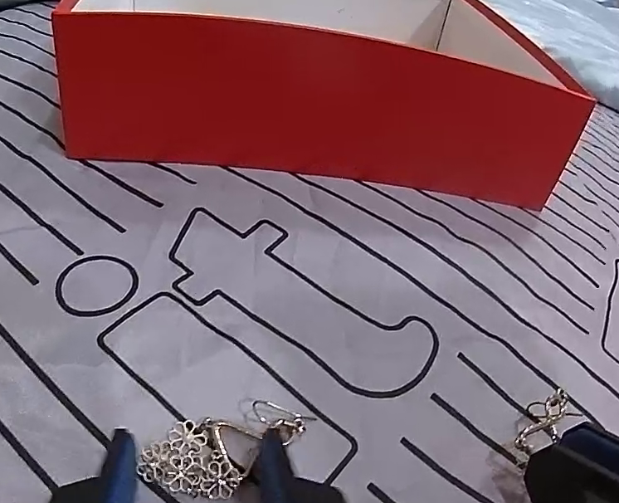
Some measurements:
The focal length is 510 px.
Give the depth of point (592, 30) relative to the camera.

The estimated depth of point (592, 30) from the camera is 23.4 in.

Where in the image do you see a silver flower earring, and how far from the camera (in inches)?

(199, 456), 4.7 in

